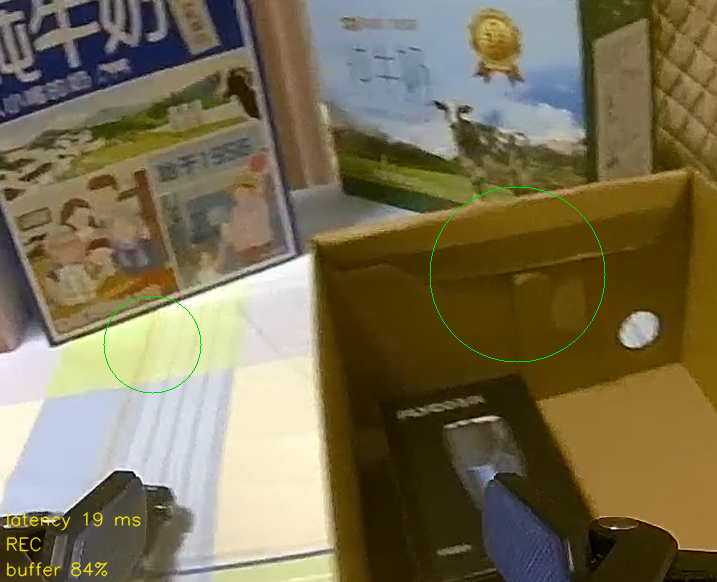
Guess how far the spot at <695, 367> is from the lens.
42.0 centimetres.
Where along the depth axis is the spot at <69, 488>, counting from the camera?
43.0 centimetres.
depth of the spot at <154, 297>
59.2 centimetres.
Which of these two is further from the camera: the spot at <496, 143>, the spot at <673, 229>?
The spot at <496, 143>.
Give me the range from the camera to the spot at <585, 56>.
48.6 centimetres.
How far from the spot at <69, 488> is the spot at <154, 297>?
20.0 centimetres.
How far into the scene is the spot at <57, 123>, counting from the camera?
50.2 centimetres.
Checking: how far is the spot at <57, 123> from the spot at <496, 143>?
32.6 centimetres.
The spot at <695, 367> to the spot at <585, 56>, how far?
21.9 centimetres.
